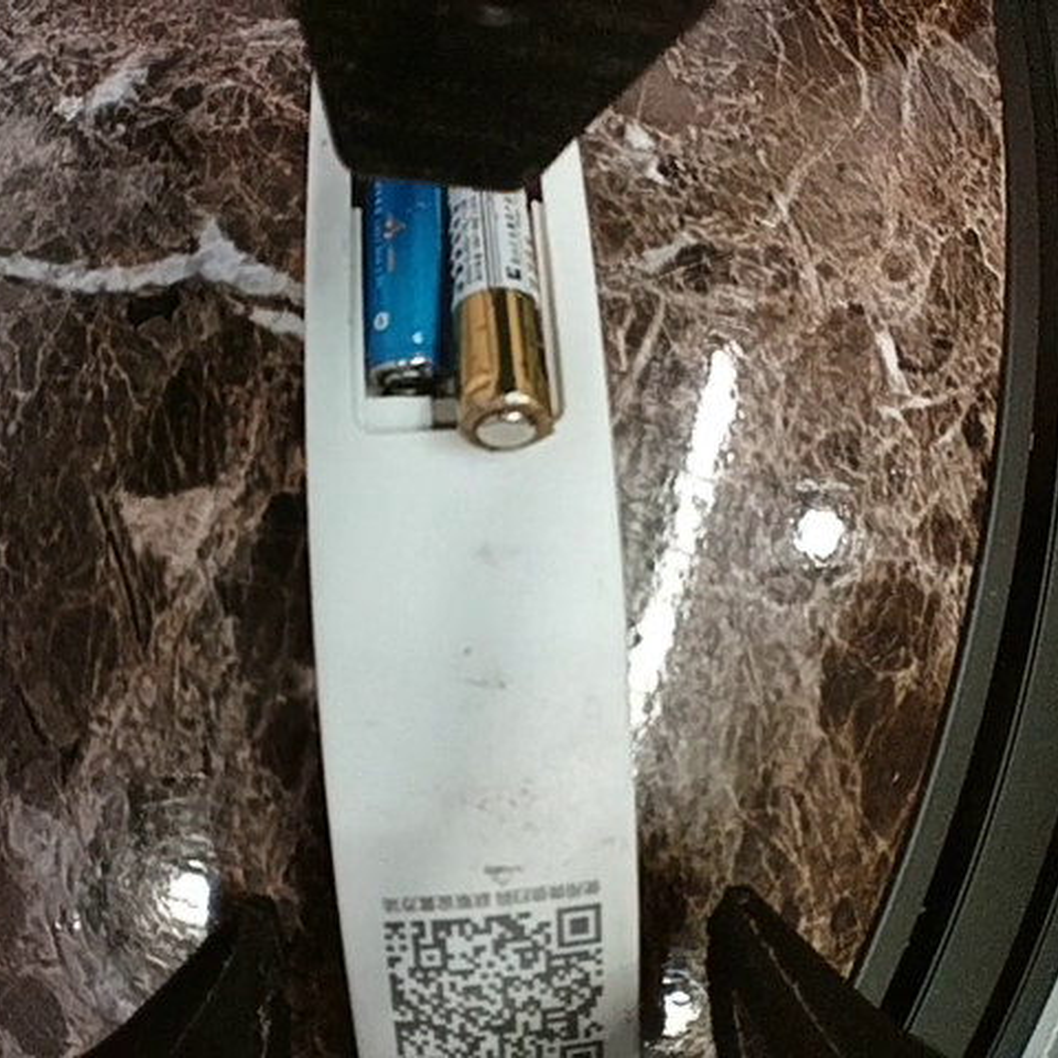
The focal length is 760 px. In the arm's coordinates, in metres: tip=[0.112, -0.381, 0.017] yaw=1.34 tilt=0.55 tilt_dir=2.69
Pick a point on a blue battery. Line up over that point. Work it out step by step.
Blue battery: at (406, 265)
Spot straight below the gripper: (502, 932)
Offset right in the picture ~ -0.012 m
Offset up in the picture ~ 0.085 m
Picture right, in the arm's axes = (cos(yaw), sin(yaw)) = (cos(1.34), sin(1.34)) = (0.229, 0.973)
Picture up, in the arm's axes = (-sin(yaw), cos(yaw)) = (-0.973, 0.229)
Move = offset right * picture right + offset up * picture up = -0.012 * (0.229, 0.973) + 0.085 * (-0.973, 0.229) = (-0.085, 0.008) m
Goal = tip + move = (0.112, -0.381) + (-0.085, 0.008) = (0.027, -0.373) m
Length of the move = sqrt((-0.085)**2 + 0.008**2) = 0.085 m
Already lined up (within 0.02 m)? 0.085 >= 0.02, so no
